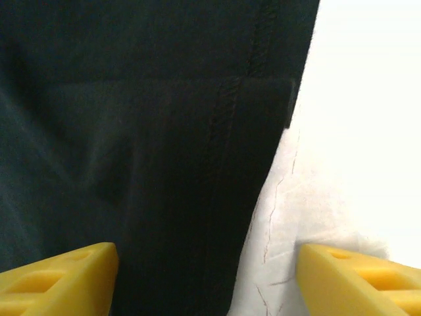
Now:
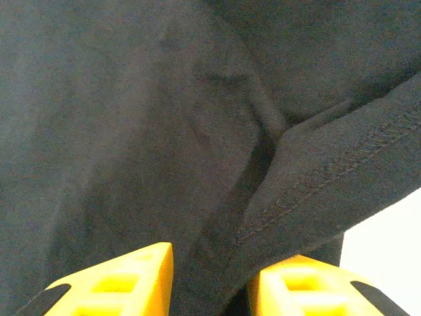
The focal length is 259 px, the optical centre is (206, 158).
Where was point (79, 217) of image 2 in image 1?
out of view
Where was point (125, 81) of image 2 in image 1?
out of view
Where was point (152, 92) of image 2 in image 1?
out of view
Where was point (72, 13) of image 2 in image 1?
out of view
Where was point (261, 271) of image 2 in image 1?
on the gripper
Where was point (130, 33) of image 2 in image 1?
out of view
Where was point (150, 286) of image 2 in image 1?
on the gripper
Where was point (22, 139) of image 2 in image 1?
out of view
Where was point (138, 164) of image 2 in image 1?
out of view
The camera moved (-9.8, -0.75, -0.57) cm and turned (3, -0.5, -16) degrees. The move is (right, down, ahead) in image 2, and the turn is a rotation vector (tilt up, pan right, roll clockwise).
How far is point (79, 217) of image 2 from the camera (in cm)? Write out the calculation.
In image 1: out of view, so can't triangulate
Depth ≈ 15.7 cm
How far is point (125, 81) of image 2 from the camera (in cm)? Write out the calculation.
In image 1: out of view, so can't triangulate
Depth ≈ 16.6 cm
